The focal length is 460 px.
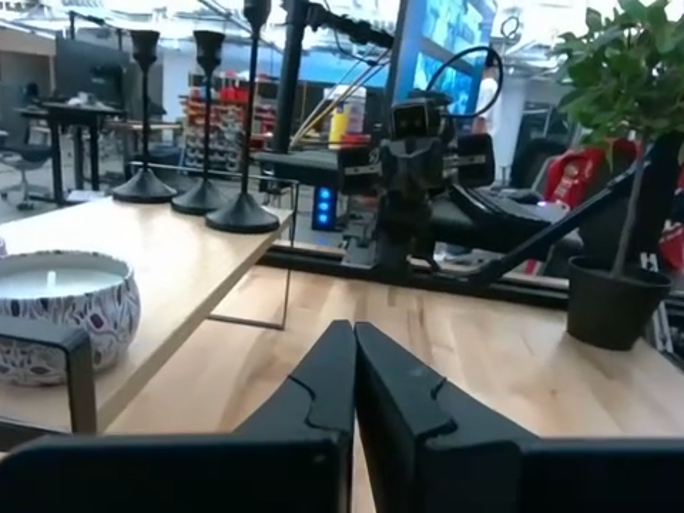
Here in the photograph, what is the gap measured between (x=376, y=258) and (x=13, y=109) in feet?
11.66

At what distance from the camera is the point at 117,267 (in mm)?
230

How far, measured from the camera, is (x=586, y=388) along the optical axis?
0.63 metres

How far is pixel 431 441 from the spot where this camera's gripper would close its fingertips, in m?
0.05

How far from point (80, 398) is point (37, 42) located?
4809 mm

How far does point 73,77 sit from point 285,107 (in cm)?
274.4

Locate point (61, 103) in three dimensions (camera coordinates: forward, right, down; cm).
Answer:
(305.8, -193.0, -105.7)

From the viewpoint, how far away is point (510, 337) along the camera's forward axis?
0.77 meters

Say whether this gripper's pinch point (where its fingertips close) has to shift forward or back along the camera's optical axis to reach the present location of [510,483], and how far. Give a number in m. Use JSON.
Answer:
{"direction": "back", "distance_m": 0.070}

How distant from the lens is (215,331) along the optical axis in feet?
2.08

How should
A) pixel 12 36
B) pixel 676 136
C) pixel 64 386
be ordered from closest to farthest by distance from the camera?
1. pixel 64 386
2. pixel 676 136
3. pixel 12 36

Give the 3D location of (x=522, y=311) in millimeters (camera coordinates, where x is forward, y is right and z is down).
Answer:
(894, 341, 104)

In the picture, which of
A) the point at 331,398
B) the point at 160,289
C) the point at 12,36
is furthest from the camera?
the point at 12,36

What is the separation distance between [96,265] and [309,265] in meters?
0.72

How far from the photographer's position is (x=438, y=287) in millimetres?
967

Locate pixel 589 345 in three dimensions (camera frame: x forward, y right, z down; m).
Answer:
(0.777, 0.405, 0.147)

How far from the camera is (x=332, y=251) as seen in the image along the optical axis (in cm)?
101.1

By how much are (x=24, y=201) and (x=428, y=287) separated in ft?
11.00

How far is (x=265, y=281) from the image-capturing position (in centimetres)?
84.9

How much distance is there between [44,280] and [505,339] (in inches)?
27.17

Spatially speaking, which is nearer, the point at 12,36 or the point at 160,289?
the point at 160,289

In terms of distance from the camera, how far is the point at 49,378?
0.497ft

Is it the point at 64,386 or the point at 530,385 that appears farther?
the point at 530,385

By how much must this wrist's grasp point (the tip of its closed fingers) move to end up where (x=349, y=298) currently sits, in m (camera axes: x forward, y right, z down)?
(0.726, 0.010, 0.056)

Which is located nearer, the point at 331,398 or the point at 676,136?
the point at 331,398

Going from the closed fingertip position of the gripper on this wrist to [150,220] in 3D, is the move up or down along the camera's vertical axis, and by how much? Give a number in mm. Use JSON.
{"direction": "up", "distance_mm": 58}

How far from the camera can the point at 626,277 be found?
0.79 m
